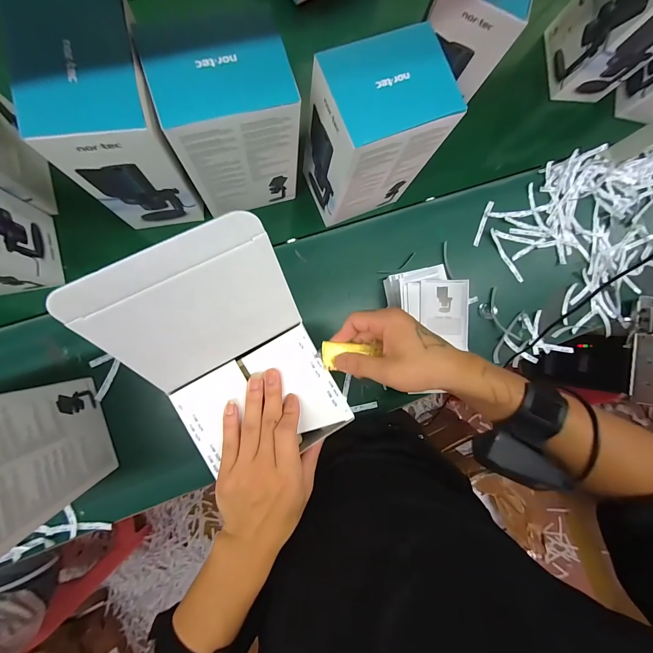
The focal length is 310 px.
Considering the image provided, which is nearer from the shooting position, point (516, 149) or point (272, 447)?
point (272, 447)

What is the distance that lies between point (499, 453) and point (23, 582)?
931 mm

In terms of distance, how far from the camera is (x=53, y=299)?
0.185 meters

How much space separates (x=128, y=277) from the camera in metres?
0.198

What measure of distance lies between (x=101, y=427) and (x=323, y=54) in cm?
58.4

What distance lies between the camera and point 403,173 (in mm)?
465

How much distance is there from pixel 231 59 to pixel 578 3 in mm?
686

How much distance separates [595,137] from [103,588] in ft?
6.680

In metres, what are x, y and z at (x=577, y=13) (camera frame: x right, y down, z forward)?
(0.462, -0.576, 0.565)

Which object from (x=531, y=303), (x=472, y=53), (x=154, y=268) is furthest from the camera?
(x=531, y=303)

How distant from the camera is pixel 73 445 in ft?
1.298

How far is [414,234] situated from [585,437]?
426 mm

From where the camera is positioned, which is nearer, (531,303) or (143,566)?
(531,303)

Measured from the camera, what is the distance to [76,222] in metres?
0.535

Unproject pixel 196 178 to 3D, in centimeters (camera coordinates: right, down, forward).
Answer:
(-17.3, -19.7, 40.8)

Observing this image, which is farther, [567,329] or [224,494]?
[567,329]

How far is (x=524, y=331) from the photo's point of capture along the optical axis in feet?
1.963

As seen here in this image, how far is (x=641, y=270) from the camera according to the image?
639 mm

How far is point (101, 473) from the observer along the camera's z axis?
1.441ft

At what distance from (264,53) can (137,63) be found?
127 millimetres

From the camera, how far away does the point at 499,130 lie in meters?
0.791

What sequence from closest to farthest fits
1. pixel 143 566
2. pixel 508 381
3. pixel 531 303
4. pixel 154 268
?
pixel 154 268
pixel 508 381
pixel 531 303
pixel 143 566

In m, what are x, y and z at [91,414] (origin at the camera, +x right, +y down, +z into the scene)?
(-0.353, 0.132, 0.461)
